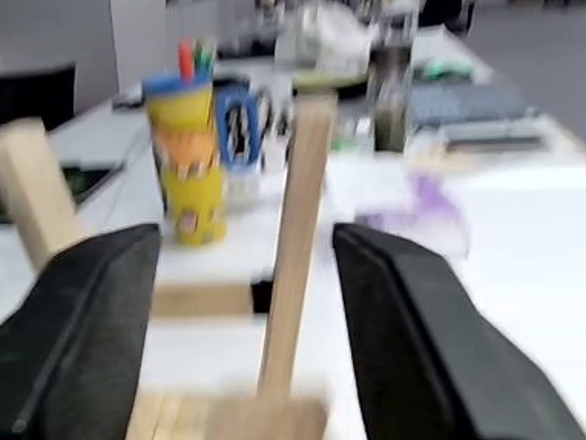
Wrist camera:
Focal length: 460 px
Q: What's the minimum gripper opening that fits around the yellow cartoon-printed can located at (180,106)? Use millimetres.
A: 73
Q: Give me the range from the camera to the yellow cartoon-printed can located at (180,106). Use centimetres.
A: 51.4
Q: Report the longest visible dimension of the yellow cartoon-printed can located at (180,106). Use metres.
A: 0.205
